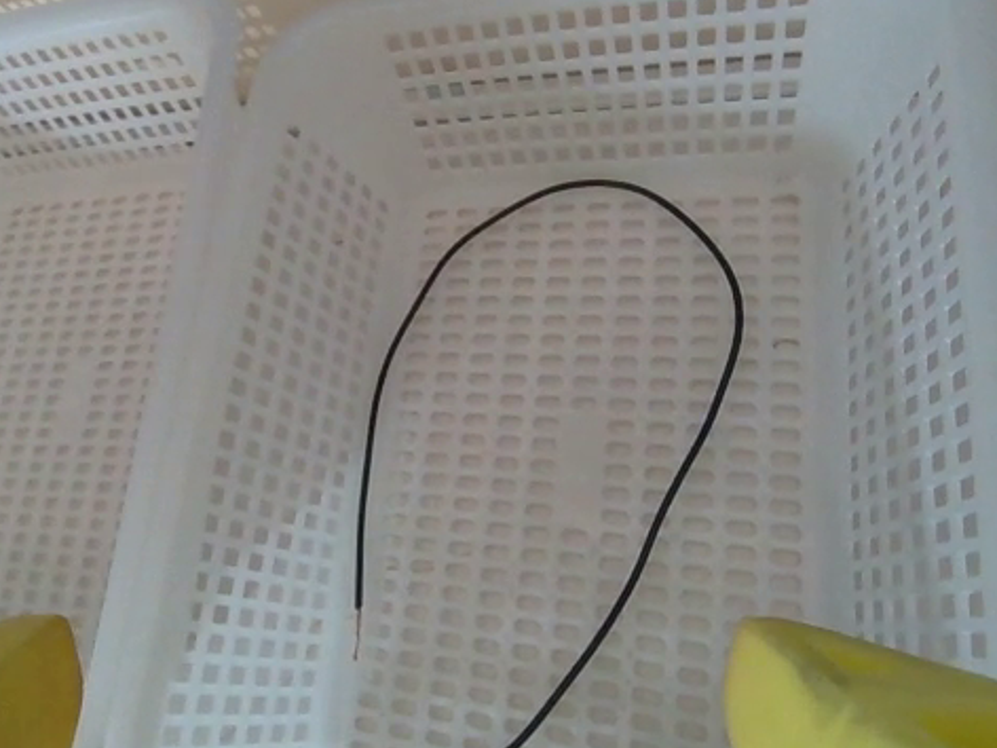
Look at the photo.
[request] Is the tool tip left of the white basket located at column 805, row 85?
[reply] Yes
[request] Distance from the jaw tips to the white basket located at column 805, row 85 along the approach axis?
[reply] 27.1 cm
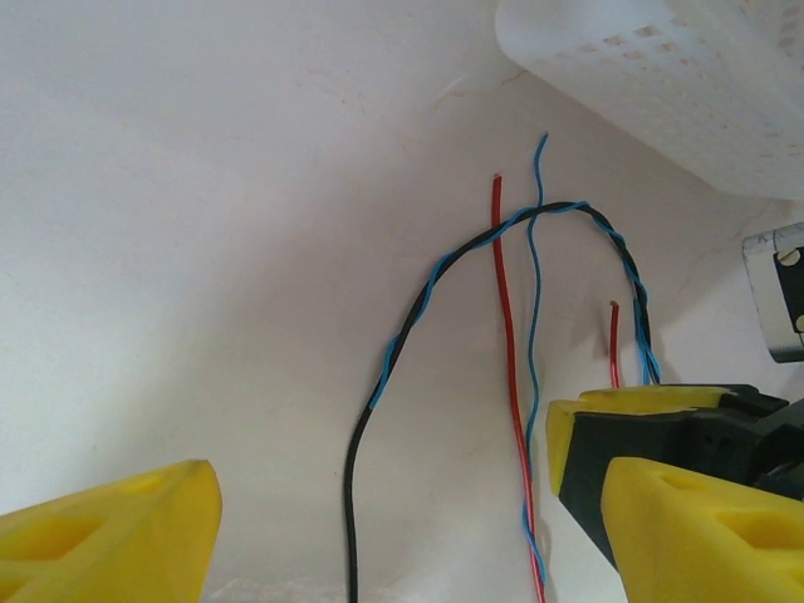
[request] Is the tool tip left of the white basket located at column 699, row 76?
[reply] Yes
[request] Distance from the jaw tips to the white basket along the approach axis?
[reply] 10.8 cm
